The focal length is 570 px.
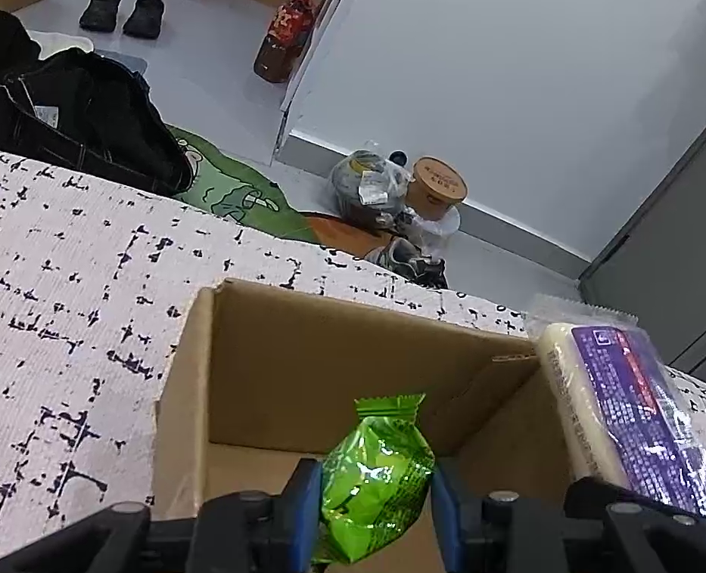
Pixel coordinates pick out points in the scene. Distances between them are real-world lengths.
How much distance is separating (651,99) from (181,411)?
1402mm

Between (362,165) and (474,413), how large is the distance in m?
1.004

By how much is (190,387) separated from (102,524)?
0.261ft

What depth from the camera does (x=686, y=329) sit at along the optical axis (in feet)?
3.748

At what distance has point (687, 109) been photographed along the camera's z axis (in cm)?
120.7

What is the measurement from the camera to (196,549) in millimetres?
77

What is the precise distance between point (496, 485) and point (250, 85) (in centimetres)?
151.7

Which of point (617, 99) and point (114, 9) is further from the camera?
point (114, 9)

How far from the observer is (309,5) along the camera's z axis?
149.1 centimetres

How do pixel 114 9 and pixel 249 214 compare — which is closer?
pixel 249 214

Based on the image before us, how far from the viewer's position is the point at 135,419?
246 millimetres

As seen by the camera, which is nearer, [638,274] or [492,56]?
[492,56]

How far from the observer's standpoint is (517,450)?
0.806 feet

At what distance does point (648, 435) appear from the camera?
17.0 centimetres

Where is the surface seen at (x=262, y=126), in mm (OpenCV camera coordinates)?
(-239, -422, 1431)

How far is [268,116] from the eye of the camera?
4.819ft

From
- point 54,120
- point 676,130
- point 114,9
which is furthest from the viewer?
point 114,9

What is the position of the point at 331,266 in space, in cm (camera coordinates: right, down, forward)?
(-1.5, -1.4, 37.9)

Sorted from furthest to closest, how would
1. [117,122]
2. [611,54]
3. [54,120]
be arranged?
[611,54], [117,122], [54,120]

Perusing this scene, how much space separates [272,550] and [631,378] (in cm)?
15.2

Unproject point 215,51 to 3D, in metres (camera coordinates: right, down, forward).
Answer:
(-0.433, -0.742, 1.629)

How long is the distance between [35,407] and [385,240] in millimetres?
1037

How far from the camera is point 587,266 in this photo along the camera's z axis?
5.070ft
